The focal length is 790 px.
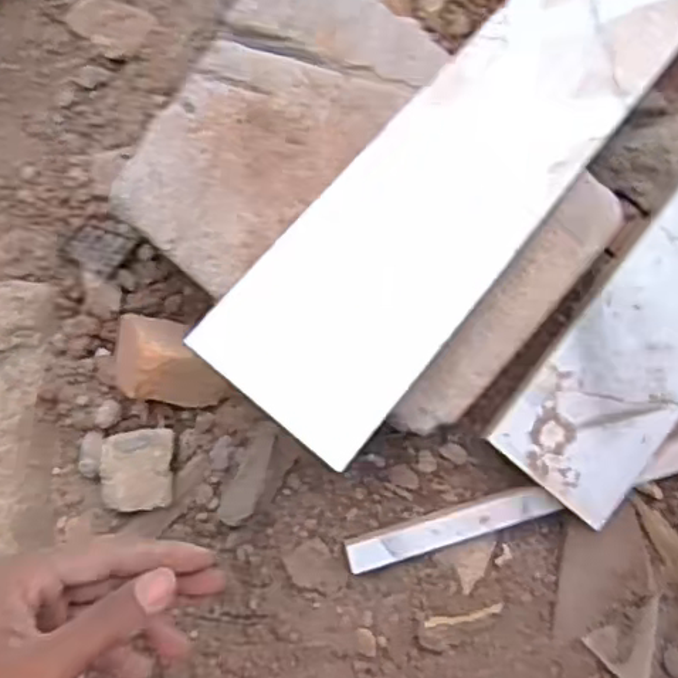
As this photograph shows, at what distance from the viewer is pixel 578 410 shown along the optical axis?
0.474 m

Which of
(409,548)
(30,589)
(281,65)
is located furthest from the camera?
(409,548)

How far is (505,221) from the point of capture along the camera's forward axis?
428 millimetres

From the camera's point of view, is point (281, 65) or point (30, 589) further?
point (281, 65)

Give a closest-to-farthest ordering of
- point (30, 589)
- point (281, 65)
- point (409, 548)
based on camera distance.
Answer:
point (30, 589), point (281, 65), point (409, 548)

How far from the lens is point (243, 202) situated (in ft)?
1.460

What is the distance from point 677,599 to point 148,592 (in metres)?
0.335

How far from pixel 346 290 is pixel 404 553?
0.178 meters

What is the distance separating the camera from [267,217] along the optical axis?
1.458 ft

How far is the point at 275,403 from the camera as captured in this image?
391 mm

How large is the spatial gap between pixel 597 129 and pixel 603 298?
0.101 meters

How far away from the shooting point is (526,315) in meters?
0.444

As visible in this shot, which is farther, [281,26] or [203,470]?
[203,470]

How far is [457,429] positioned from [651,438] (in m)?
0.121

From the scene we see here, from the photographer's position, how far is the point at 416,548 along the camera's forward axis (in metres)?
0.491

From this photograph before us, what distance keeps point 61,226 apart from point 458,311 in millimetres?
261

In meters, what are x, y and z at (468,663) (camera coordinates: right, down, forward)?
(0.084, 0.208, 0.522)

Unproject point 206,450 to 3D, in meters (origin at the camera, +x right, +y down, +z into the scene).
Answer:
(-0.081, 0.068, 0.502)

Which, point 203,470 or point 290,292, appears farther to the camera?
point 203,470

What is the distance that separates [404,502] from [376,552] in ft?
0.119

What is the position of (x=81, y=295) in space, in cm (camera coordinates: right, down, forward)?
(-15.7, -2.7, 49.6)

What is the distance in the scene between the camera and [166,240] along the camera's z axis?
1.464 ft

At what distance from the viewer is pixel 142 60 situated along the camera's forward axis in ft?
1.708
